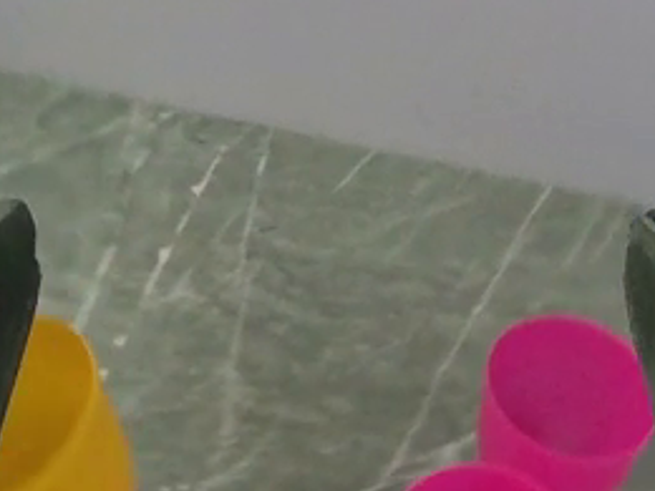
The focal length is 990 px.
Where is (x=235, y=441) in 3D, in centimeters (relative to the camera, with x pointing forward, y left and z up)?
(64.7, 5.7, -12.1)

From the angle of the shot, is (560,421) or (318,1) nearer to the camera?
(560,421)

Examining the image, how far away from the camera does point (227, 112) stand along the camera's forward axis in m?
0.861

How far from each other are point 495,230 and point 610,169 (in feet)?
0.360

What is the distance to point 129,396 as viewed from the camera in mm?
666

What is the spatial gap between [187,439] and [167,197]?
220mm

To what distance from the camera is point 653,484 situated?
2.098ft

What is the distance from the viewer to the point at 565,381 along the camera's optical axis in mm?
522

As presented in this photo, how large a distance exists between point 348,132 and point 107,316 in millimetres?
260

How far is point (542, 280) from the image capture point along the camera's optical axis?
2.469 ft

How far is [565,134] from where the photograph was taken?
30.87 inches

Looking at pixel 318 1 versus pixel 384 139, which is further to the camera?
pixel 384 139

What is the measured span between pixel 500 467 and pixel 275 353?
237 millimetres

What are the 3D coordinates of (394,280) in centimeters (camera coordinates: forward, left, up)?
(74.5, -5.0, -2.5)

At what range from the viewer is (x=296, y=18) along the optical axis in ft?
2.534

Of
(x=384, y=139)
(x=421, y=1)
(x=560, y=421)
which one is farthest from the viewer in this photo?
(x=384, y=139)

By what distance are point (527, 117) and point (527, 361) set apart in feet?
1.033

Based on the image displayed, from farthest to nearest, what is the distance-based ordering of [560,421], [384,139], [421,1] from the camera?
[384,139]
[421,1]
[560,421]

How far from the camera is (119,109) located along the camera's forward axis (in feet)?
2.827

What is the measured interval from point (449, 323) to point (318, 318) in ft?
0.307

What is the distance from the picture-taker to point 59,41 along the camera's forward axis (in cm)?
85.6

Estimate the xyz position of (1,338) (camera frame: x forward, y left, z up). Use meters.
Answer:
(0.138, 0.044, -0.012)

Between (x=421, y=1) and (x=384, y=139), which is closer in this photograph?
(x=421, y=1)
